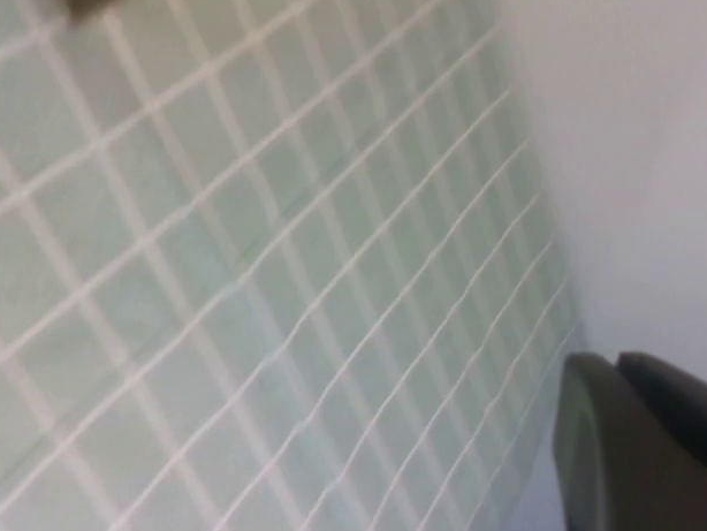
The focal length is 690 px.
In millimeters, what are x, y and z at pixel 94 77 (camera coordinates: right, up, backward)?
(-119, 87, -323)

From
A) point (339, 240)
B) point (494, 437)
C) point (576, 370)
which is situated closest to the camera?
point (576, 370)

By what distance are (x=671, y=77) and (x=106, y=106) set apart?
40.5 cm

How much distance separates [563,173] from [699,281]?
5.77 inches

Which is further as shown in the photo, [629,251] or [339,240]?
[629,251]

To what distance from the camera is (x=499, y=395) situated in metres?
0.580

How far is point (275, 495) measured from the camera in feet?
1.313

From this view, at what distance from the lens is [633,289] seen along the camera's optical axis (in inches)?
25.35

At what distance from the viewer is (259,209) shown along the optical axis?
15.59 inches

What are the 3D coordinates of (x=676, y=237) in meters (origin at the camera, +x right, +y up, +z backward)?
(0.270, 0.023, -0.591)

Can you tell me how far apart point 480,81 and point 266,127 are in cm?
23.5

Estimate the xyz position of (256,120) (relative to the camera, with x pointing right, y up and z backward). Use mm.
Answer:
(-55, 82, -395)

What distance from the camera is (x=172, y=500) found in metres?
0.350

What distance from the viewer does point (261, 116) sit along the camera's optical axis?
0.398 meters

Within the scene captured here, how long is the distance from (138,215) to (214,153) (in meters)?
0.058

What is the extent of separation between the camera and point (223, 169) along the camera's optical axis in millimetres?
378

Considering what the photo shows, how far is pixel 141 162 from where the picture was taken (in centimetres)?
34.1

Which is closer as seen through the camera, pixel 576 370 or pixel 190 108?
pixel 576 370

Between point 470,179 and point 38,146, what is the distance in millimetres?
341

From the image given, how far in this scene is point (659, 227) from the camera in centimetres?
59.5

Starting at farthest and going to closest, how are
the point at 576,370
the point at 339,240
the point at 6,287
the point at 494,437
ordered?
the point at 494,437 → the point at 339,240 → the point at 6,287 → the point at 576,370

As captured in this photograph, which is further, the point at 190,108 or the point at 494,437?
the point at 494,437

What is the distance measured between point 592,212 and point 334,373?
0.312 metres
